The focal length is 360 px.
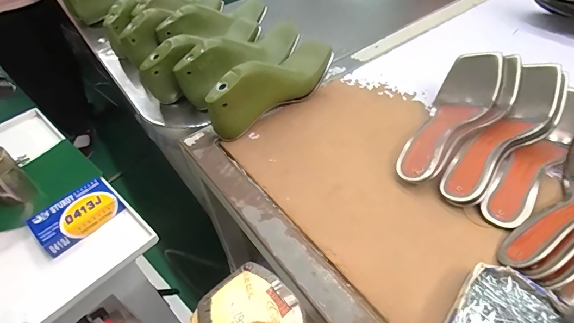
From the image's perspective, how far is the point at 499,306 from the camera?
12.61 inches

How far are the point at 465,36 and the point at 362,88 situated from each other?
260 mm

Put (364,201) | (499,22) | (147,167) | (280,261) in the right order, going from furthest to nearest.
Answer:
(147,167)
(499,22)
(364,201)
(280,261)

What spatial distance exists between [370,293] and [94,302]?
1.486 ft

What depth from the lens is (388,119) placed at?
0.528 m

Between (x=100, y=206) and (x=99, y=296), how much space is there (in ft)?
0.494

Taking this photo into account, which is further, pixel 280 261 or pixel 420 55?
pixel 420 55

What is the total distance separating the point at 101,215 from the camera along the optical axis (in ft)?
1.776

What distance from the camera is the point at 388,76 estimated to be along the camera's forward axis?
600 mm

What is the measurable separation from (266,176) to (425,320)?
24.4 centimetres

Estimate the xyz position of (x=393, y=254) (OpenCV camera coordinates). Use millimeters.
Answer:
(114, 99, 379)

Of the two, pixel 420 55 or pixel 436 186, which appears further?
pixel 420 55

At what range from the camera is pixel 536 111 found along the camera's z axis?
1.459 ft

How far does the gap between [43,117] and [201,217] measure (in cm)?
97.9

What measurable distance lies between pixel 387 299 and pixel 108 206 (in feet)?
1.396

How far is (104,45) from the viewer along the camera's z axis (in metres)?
0.773

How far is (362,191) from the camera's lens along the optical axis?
43.1 centimetres

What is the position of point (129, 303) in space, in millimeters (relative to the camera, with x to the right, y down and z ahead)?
(-272, 245, 615)

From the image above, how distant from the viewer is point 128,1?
0.686 meters

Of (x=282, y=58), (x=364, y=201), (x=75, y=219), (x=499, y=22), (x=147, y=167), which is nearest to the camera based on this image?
(x=364, y=201)

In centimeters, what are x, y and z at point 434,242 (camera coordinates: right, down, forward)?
(15.8, 8.7, 38.3)

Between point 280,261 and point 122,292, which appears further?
point 122,292

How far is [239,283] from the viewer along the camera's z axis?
294 millimetres
